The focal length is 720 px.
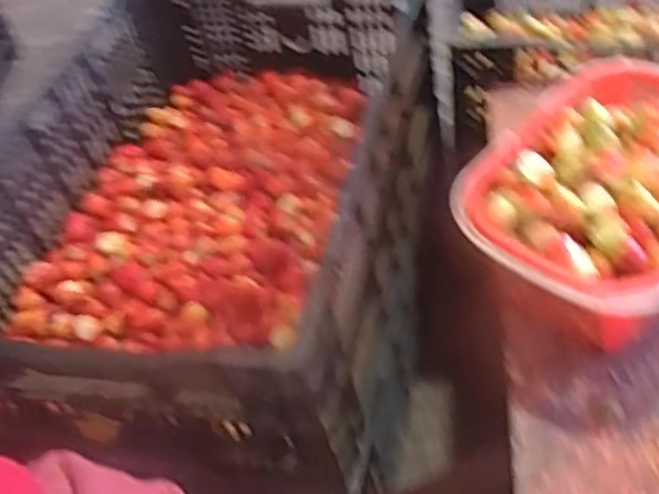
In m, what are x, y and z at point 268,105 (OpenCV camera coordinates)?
(-0.074, -0.183, 0.942)

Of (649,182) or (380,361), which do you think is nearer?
(649,182)

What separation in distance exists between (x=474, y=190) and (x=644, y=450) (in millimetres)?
213

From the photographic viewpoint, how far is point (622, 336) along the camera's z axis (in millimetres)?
510

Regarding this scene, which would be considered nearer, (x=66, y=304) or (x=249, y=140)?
(x=66, y=304)

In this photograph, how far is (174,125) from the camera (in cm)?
96.6

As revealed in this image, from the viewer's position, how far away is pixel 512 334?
0.53 metres

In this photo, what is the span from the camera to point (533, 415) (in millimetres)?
495

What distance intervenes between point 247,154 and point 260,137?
64 mm

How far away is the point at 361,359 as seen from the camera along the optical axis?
0.68 metres

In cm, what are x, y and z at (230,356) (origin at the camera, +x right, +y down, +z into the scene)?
(-6.5, 7.4, 51.6)

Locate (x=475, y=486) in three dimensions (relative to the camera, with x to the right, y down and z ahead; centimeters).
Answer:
(10.8, 17.3, 52.2)

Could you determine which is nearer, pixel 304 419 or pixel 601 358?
pixel 601 358

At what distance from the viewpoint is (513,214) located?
1.626 feet

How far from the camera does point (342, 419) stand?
606 mm

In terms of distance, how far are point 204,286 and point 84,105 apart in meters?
0.27

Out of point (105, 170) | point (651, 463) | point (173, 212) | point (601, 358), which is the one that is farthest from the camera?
point (105, 170)

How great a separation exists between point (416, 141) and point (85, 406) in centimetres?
46.6

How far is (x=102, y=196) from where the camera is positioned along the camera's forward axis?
85.0cm

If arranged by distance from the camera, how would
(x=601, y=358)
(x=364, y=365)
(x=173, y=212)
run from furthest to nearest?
(x=173, y=212), (x=364, y=365), (x=601, y=358)

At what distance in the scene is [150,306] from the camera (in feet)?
2.34

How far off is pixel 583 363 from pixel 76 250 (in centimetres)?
52.9

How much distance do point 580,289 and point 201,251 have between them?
1.332 feet
